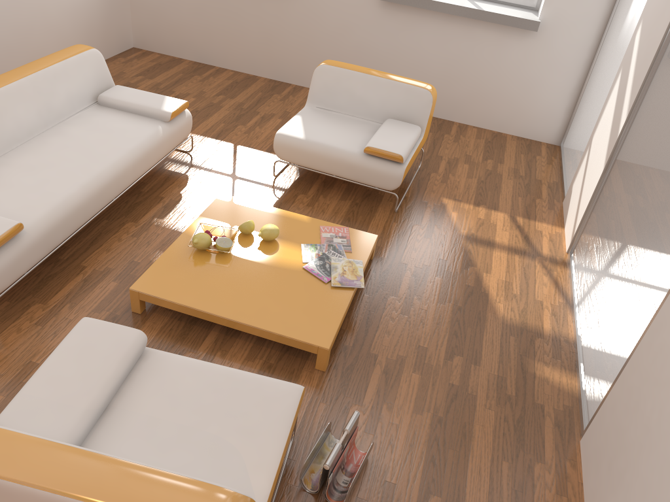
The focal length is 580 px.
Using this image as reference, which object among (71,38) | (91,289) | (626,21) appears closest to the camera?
(91,289)

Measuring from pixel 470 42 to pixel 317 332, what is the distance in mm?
3383

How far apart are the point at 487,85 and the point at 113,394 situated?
425 cm

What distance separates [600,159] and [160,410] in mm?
2955

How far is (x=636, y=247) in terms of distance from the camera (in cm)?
258

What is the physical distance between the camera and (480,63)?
5032 millimetres

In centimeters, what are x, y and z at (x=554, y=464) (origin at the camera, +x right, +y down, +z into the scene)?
(92, 90, 244)

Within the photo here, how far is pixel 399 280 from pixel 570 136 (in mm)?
2531

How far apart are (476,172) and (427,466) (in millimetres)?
2782

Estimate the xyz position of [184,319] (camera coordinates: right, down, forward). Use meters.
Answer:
(-0.74, 0.34, 2.85)

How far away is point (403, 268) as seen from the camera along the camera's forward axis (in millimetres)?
3416

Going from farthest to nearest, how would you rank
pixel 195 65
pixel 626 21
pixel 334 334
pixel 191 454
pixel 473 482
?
pixel 195 65 > pixel 626 21 > pixel 334 334 > pixel 473 482 > pixel 191 454

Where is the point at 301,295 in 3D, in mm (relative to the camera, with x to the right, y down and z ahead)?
(-164, 219, 2874)

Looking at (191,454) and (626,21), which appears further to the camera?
(626,21)

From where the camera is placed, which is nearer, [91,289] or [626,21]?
[91,289]

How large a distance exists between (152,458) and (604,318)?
6.84 feet

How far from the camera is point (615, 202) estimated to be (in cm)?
308

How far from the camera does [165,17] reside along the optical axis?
5624 millimetres

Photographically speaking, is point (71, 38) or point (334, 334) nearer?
point (334, 334)

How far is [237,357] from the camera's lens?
106 inches

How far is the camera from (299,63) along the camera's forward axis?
216 inches

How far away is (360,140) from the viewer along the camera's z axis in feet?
12.9

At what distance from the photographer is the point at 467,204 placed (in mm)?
4142
